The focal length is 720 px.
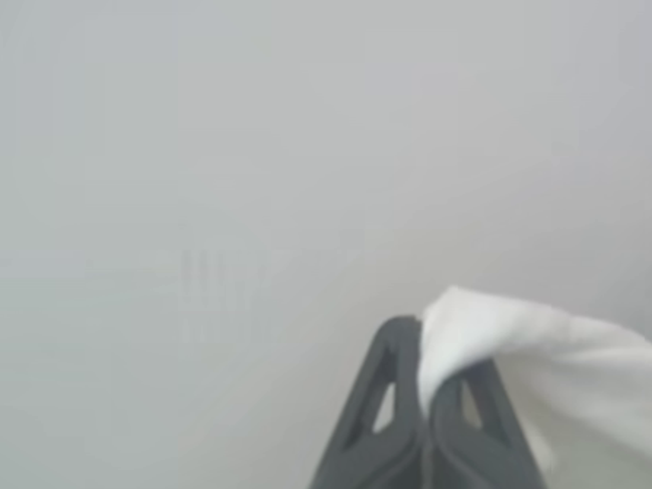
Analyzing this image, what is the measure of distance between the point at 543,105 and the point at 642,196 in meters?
0.129

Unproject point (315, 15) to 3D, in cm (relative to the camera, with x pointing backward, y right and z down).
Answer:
(-48.3, -0.5, -15.1)

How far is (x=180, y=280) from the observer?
52.3 cm

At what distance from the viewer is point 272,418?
573mm

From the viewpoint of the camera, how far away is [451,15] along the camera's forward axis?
50.0cm

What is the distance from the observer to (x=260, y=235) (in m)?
0.523

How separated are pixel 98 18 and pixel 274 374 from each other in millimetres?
273

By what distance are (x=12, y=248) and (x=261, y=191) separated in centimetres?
16.1

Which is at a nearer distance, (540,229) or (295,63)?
(295,63)

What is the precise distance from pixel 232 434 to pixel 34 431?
0.450 ft

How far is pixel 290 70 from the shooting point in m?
0.492

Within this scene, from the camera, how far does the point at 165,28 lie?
0.469 m

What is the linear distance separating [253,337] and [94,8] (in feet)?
0.796

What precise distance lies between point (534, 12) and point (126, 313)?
0.361 m

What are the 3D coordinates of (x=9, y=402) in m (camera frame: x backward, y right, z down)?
(-0.525, -0.215, 0.109)

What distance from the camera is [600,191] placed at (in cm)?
56.8

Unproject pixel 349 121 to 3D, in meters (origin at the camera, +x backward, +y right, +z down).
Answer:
(-0.511, 0.018, -0.087)

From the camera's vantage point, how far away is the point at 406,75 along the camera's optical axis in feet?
1.664

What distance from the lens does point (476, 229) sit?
21.87 inches
